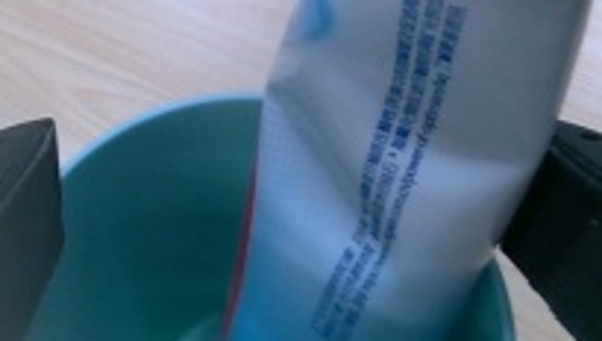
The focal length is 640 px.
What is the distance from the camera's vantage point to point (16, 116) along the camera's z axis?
0.250 metres

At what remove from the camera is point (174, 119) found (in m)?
0.132

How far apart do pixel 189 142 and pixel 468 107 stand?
0.266 ft

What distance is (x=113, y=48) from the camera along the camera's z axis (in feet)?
0.882

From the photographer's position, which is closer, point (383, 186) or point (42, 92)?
point (383, 186)

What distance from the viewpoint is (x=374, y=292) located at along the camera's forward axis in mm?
87

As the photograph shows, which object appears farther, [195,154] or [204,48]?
[204,48]

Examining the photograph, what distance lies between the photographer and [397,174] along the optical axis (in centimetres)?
8.0

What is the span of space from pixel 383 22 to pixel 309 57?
0.011m

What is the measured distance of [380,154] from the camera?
0.079 meters

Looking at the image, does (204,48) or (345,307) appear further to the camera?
(204,48)

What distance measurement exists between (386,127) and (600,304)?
1.40 inches

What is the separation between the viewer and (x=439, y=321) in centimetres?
9.1

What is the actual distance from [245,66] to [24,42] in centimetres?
10.2

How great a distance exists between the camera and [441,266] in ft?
0.275

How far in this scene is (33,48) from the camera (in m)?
0.270

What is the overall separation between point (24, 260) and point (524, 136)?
0.207 ft

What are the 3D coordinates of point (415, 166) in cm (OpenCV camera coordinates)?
(1.3, -0.1, 7.9)

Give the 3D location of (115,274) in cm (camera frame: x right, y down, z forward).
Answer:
(-4.4, 2.5, 15.0)

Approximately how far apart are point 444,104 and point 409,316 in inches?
1.18

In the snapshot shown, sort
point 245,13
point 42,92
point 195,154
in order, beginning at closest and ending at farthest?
point 195,154 → point 42,92 → point 245,13

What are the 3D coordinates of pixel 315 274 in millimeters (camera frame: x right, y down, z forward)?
(2, 14, 89)

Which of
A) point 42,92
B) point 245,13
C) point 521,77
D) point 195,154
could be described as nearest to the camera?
point 521,77
